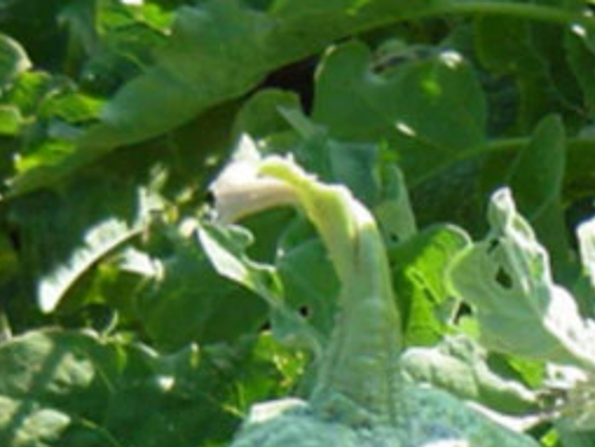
The Euclidean distance from the spiny stem at pixel (359, 303) to pixel (336, 380) measures 15 millimetres.
The estimated depth of pixel (546, 214) from the camera is 822 millimetres.
The spiny stem at pixel (359, 303) lies at roughly 610 millimetres from the camera.
As the crow flies, pixel (500, 312) to pixel (331, 164) is 176 millimetres.
